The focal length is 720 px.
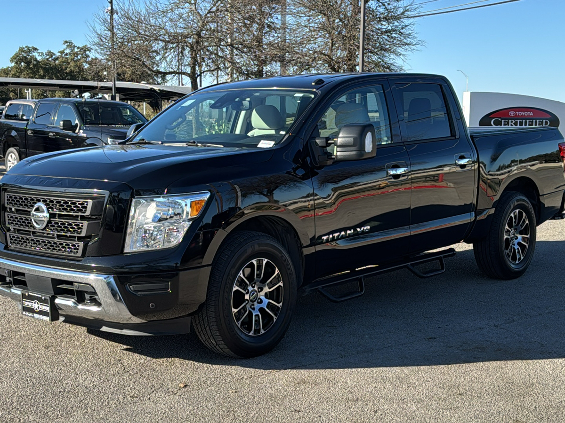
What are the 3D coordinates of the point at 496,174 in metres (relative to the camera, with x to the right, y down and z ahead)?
(2.09, -0.36, 7.06)

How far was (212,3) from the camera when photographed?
28203 millimetres

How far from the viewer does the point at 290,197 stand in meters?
5.07

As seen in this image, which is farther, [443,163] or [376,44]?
[376,44]

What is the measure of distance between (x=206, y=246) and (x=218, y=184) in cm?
42

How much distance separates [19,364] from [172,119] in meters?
2.54

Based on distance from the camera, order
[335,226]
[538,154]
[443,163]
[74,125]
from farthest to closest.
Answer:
[74,125] → [538,154] → [443,163] → [335,226]

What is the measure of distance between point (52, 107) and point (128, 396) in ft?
42.9

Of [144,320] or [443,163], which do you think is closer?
[144,320]

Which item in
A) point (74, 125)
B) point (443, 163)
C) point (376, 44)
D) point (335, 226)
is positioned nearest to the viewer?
point (335, 226)

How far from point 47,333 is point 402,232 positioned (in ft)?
9.74

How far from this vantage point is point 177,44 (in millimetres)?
28604

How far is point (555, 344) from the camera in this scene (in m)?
5.26

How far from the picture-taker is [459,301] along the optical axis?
6.50 meters

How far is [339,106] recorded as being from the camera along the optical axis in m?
5.77

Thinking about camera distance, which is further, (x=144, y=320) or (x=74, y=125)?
(x=74, y=125)

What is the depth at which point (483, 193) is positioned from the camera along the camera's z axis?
6.94 m

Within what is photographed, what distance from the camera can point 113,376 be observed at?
4505 millimetres

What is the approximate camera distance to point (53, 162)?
4.92 metres

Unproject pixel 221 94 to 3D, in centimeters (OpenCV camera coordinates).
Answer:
(-54, -102, 622)

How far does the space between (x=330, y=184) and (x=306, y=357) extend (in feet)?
4.32

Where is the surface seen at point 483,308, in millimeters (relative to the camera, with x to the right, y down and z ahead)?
(1747, 844, 6258)

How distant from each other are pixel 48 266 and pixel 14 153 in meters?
13.5
